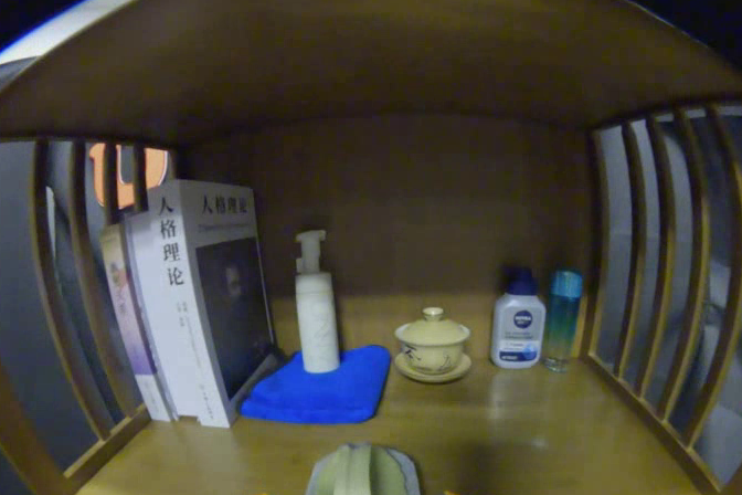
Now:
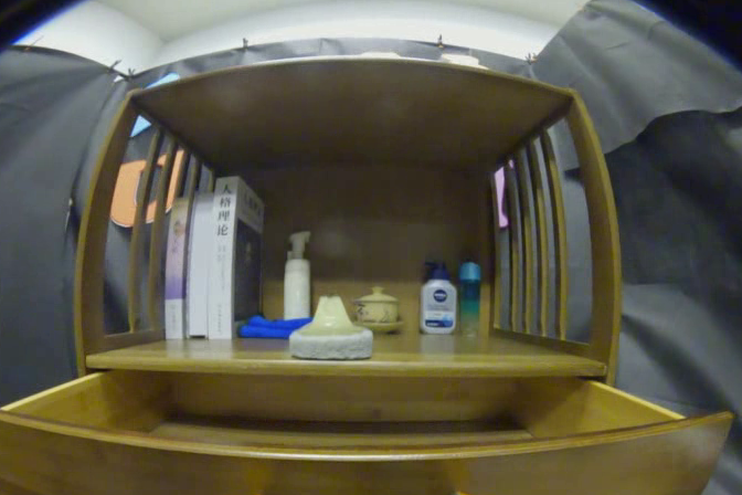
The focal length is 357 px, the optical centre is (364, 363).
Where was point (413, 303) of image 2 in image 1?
[484, 326]
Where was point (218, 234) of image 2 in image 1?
[171, 284]
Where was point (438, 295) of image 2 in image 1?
[520, 319]
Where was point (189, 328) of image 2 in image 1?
[175, 409]
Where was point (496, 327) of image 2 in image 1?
[591, 356]
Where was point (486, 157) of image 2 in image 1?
[589, 108]
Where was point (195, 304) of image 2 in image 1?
[173, 379]
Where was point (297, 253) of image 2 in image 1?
[310, 264]
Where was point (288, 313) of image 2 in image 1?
[309, 357]
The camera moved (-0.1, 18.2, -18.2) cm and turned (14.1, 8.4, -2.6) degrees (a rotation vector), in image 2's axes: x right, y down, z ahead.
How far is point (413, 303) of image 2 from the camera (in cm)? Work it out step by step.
Match in image 1: (484, 326)
Lens distortion: too large to triangulate
Estimated depth: about 62.8 cm
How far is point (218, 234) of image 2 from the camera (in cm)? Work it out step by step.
Match in image 1: (171, 284)
Lens distortion: too large to triangulate
Estimated depth: about 44.0 cm
